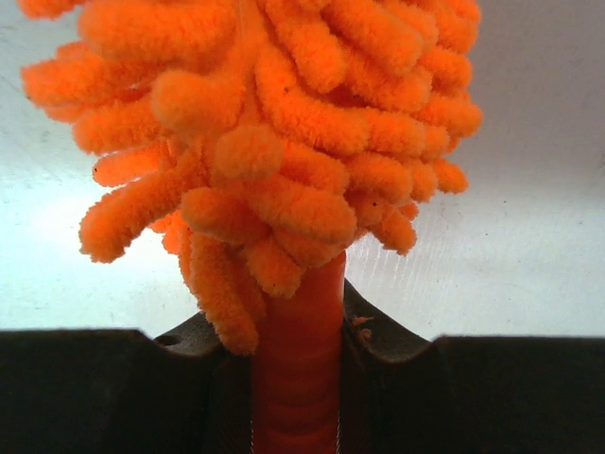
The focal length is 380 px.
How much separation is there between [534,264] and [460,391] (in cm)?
18.9

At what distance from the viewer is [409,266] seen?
7.46 inches

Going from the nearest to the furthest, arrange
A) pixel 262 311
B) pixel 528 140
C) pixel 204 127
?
1. pixel 204 127
2. pixel 262 311
3. pixel 528 140

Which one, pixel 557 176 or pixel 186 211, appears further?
pixel 557 176

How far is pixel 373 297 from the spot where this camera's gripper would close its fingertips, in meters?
0.063

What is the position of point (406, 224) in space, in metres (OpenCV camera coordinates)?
(0.026, -0.002, 0.094)

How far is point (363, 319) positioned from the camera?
97mm

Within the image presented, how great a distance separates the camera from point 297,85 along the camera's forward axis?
0.076m

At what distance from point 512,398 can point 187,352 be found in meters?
0.056

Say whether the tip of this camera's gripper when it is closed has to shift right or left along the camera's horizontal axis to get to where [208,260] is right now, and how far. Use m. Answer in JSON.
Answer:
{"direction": "left", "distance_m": 0.018}

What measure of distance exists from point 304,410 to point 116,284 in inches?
4.76

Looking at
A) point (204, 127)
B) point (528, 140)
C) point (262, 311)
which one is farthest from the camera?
point (528, 140)

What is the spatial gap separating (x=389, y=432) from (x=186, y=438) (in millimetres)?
34

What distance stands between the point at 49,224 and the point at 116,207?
121 mm

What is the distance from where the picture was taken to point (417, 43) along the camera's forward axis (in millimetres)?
74

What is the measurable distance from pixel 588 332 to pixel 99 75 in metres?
0.269

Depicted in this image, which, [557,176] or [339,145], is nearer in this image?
[339,145]

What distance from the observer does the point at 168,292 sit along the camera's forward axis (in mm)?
184

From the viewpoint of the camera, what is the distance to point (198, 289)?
81 millimetres

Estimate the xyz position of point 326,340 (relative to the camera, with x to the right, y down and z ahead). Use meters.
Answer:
(0.007, 0.029, 0.099)

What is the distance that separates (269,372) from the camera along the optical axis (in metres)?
0.100

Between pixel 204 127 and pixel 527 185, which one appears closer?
pixel 204 127

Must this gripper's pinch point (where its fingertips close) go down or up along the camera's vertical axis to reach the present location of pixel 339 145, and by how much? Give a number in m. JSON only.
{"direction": "up", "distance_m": 0.035}

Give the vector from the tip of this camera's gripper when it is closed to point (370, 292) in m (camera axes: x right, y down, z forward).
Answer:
(0.037, 0.015, 0.045)

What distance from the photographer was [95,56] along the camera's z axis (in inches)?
2.64

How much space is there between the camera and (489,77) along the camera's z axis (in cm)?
15.5

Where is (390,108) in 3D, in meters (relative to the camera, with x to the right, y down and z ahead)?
(0.019, -0.027, 0.081)
